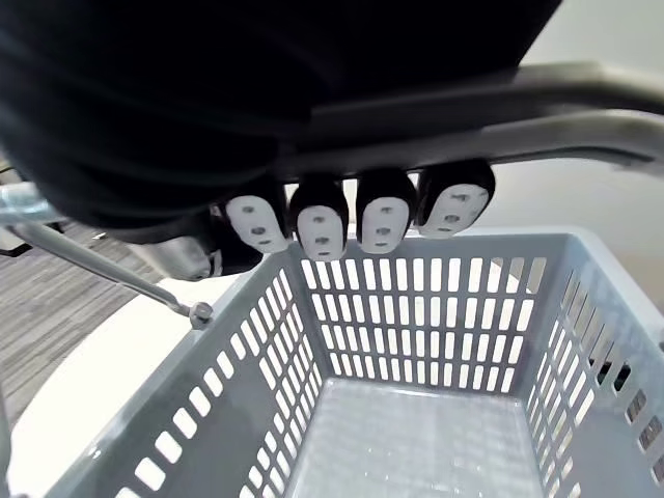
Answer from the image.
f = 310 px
Q: From where this photo was taken, how far away is the slotted walls seen at (x=414, y=312)? Measure in mm.
A: 300
Q: From the camera, how far is pixel (x=232, y=417)? Measure in mm.
A: 210
Q: Okay, how far behind pixel (x=644, y=167) does pixel (x=482, y=427) sit? Measure in mm.
A: 240
Q: Please give distance of the slotted walls seen at (x=414, y=312) from pixel (x=416, y=441). Measure in mm.
A: 133
